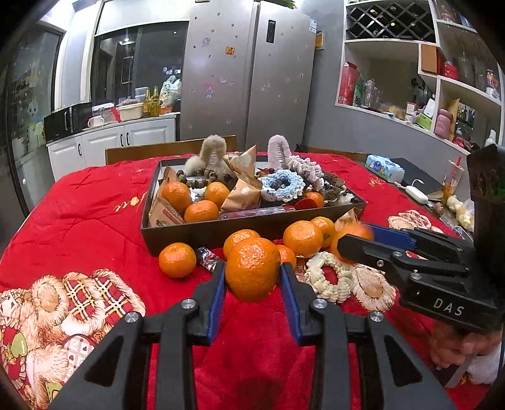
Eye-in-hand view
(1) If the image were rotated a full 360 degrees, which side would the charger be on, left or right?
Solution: right
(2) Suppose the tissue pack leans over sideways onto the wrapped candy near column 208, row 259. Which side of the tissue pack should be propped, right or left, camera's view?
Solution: left
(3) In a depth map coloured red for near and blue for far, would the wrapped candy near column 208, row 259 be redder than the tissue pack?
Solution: yes
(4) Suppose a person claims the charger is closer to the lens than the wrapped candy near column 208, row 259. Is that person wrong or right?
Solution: wrong
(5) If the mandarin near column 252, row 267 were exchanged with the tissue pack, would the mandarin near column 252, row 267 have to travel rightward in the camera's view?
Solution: yes
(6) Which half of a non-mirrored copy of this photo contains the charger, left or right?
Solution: right
